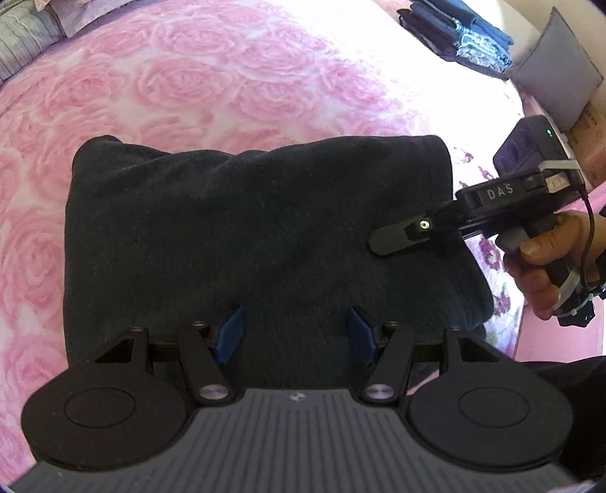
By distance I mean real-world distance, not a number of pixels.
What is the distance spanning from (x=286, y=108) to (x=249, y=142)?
74 millimetres

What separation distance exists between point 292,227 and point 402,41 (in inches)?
24.63

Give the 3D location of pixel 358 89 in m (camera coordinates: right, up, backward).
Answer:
(0.081, 0.232, -0.352)

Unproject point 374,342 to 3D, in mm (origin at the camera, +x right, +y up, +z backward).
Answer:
(27, -34, -100)

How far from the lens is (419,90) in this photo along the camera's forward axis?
40.7 centimetres

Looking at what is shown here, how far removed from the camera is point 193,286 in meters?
0.142

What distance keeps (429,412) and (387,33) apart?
0.719 meters

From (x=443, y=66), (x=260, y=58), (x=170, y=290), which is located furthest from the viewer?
(x=443, y=66)

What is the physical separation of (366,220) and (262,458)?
5.83 inches

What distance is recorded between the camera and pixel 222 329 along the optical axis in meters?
0.105

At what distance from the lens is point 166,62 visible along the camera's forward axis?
0.929 ft

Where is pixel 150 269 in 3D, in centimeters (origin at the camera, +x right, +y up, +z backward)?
(-8.2, -0.9, -13.8)

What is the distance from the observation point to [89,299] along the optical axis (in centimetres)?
12.7

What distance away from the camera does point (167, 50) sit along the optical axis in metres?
0.293

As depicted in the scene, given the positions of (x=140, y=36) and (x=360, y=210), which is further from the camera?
(x=140, y=36)

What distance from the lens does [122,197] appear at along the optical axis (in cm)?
14.5

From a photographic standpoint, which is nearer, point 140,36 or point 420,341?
point 420,341

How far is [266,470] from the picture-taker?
0.040 metres

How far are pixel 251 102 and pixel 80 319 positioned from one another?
0.275 meters

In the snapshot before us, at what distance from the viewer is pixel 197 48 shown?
308 mm

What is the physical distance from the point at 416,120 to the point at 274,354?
38.1 cm

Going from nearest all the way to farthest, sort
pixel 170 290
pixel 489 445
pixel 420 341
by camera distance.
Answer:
pixel 489 445
pixel 420 341
pixel 170 290

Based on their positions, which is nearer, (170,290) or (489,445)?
(489,445)
